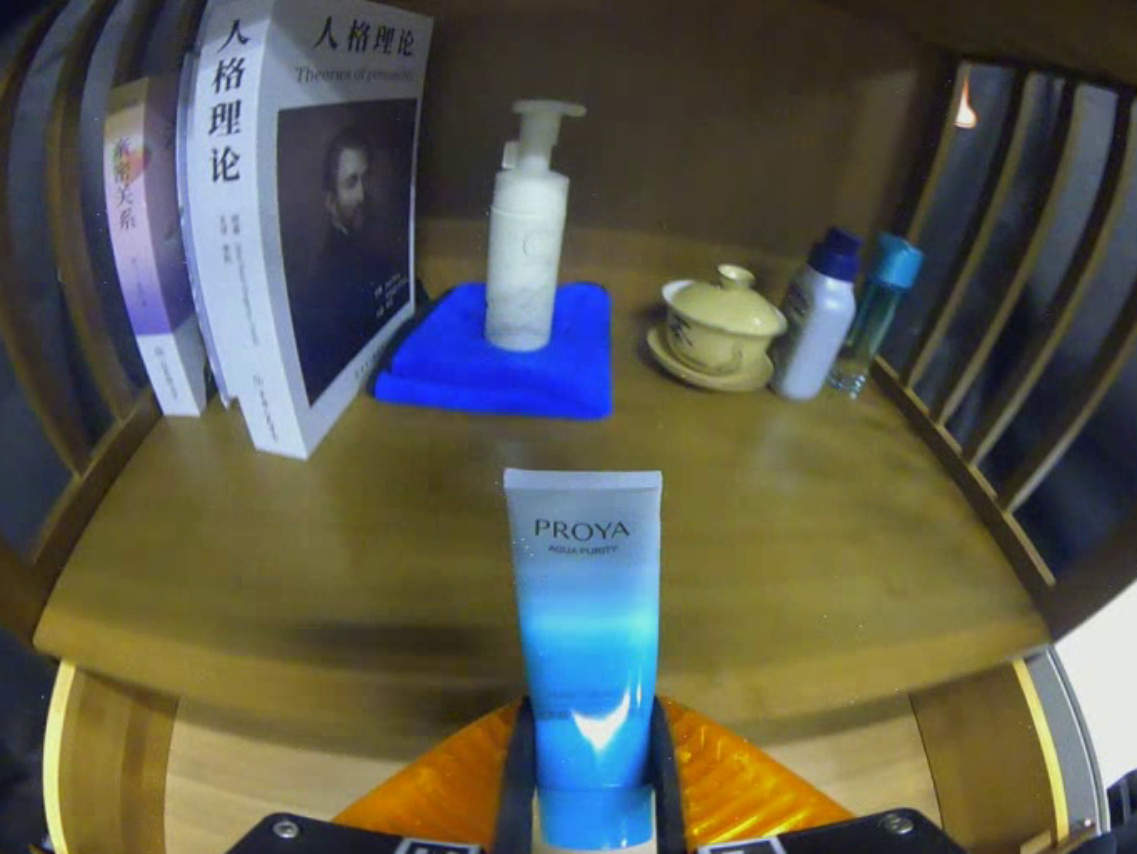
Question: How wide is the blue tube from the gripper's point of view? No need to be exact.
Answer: 32 millimeters

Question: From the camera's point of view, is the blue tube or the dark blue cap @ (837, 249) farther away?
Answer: the dark blue cap

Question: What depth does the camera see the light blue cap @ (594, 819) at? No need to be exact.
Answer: 113 millimeters

